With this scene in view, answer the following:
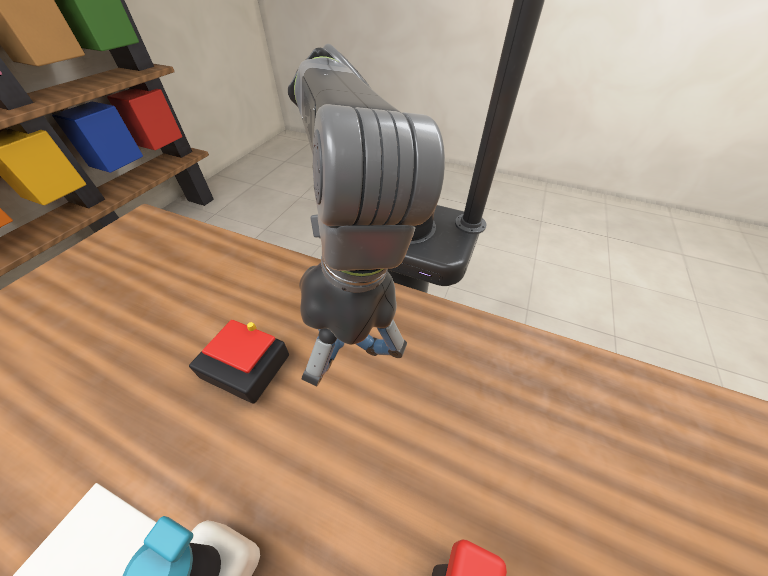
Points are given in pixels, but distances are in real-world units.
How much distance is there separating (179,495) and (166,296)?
1.533ft

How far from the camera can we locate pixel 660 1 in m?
1.791

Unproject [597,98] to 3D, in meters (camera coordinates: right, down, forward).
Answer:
(1.483, -1.317, 2.191)

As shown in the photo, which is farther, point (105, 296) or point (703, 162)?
point (703, 162)

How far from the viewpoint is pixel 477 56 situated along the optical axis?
2295mm

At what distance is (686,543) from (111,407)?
991 millimetres

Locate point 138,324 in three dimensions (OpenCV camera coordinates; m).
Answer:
(-0.565, 0.084, 0.726)

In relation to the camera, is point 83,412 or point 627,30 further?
point 627,30

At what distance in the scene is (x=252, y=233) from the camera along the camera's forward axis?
2209 millimetres

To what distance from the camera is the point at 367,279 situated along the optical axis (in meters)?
0.257

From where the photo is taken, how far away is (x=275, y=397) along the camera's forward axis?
615 millimetres

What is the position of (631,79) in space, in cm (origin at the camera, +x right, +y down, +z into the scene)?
(161.5, -136.1, 205.8)

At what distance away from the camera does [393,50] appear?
2479 mm

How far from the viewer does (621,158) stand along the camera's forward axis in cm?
237.6

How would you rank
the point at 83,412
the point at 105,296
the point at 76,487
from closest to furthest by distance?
the point at 76,487
the point at 83,412
the point at 105,296

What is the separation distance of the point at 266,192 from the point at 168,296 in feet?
6.531

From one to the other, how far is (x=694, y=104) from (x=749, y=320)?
4.544 ft

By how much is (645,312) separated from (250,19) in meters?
3.591

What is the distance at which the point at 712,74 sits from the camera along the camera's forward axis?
1904 millimetres

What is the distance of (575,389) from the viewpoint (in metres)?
0.632

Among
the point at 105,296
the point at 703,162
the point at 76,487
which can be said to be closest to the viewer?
the point at 76,487

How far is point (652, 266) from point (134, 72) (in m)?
3.294

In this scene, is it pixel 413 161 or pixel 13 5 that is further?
pixel 13 5
